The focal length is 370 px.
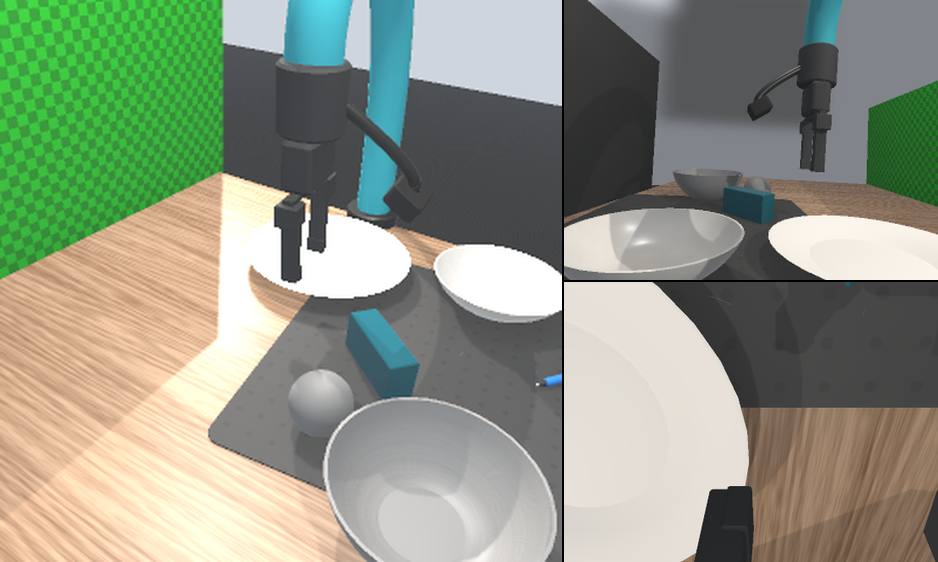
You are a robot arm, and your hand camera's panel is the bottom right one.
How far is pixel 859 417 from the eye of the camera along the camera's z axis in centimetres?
22.1

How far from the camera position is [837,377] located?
206mm

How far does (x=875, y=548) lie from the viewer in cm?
28.1

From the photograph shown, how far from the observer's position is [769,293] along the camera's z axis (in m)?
0.185

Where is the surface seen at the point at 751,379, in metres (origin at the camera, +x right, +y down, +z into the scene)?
(0.001, -0.025, 0.211)

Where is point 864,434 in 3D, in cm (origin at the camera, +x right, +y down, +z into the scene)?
(7.2, 0.8, 22.7)

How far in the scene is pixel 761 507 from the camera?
26.8cm

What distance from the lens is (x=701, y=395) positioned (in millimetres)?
201

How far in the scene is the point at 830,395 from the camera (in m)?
0.212

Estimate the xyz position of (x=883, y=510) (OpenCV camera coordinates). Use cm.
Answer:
(9.5, 6.3, 26.0)

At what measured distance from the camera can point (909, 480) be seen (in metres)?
0.243

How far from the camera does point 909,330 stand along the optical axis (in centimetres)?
18.8
